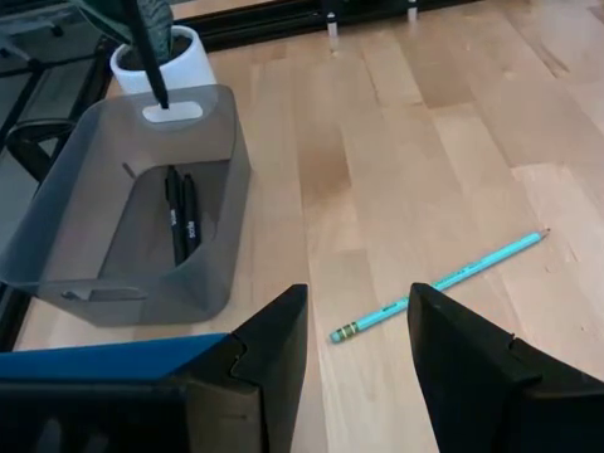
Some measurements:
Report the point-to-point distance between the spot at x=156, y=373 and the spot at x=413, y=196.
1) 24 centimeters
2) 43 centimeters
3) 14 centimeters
1) 24 centimeters
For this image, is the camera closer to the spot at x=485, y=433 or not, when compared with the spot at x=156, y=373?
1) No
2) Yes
2) Yes
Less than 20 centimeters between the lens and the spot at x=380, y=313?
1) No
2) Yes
1) No
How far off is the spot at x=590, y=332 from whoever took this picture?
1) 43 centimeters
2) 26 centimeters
2) 26 centimeters
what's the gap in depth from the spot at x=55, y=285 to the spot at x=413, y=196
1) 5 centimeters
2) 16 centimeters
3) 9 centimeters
3) 9 centimeters
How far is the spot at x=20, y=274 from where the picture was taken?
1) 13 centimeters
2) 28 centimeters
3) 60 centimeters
2) 28 centimeters
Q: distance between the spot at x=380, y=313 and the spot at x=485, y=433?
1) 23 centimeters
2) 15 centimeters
1) 23 centimeters
